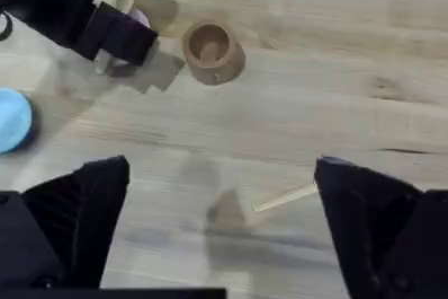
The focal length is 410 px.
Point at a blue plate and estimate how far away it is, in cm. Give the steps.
Pixel: (1, 111)
Endpoints: (0, 89), (0, 152)
Size in pixels = 152 − 89 = 63 px
Actual size ≈ 7.7 cm
Depth = focal length × actual size ÷ size in pixels = 410 × 7.7 ÷ 63 = 50.1 cm
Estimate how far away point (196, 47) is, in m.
0.461
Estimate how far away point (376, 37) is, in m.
0.493
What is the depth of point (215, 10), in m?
0.511
